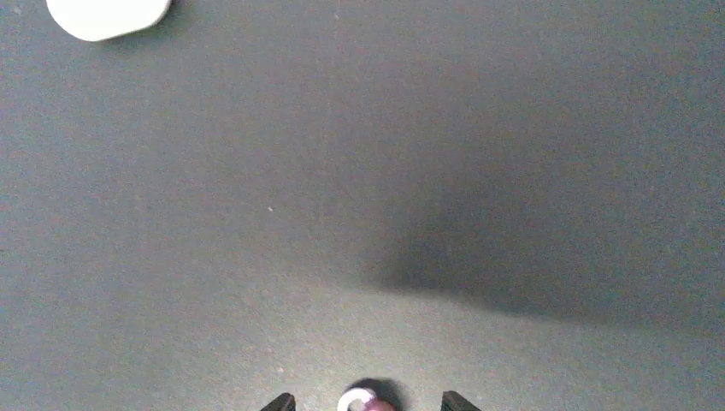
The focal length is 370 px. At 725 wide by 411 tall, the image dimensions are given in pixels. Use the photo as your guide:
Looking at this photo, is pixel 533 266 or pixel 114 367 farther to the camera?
pixel 114 367

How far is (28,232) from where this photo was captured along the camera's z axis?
0.210m

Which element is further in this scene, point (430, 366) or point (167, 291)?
point (167, 291)

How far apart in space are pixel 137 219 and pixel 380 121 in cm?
13.6

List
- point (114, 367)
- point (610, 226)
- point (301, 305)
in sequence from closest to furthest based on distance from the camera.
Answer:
point (610, 226) < point (301, 305) < point (114, 367)

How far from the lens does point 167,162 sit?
7.49 inches

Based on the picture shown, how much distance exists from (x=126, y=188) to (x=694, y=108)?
0.256 meters

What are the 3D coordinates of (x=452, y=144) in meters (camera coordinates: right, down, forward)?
(0.040, -0.026, 0.156)

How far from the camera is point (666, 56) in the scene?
0.140m

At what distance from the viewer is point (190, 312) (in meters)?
0.179

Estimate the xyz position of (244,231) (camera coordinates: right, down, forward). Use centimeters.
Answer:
(-5.4, 1.2, 17.6)

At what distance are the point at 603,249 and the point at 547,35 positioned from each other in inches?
3.49

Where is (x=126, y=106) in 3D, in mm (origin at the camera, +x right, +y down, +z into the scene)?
(-126, -55, 201)

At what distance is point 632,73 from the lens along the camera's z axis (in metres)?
0.142

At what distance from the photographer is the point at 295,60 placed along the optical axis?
7.00 inches

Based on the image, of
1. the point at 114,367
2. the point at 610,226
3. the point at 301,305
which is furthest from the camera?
the point at 114,367

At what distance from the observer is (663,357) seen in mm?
131

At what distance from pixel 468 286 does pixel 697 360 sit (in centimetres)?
8.0

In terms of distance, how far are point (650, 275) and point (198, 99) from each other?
0.212 metres

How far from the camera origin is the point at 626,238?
137 mm

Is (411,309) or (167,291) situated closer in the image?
(411,309)

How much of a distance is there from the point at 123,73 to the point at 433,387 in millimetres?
225

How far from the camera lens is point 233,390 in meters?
0.169
